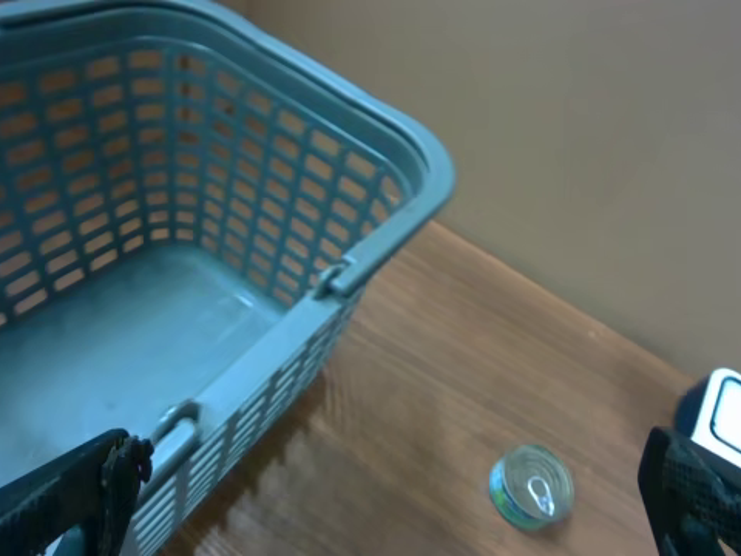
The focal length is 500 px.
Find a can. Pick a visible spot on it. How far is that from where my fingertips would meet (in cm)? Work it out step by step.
Where the fingertips would meet: pixel (386, 456), depth ≈ 9.5 cm
Can: pixel (533, 491), depth ≈ 47.6 cm
Forward = object depth - fingertip depth = 47.6 - 9.5 = 38.1 cm
Right of the fingertips ≈ 13.7 cm
Down from the fingertips ≈ 16.9 cm
Total distance = √(forward² + right² + down²) = √(38.1² + 13.7² + 16.9²) = 43.9 cm
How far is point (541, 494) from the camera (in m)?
0.47
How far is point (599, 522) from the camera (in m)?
0.51
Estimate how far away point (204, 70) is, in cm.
42.3
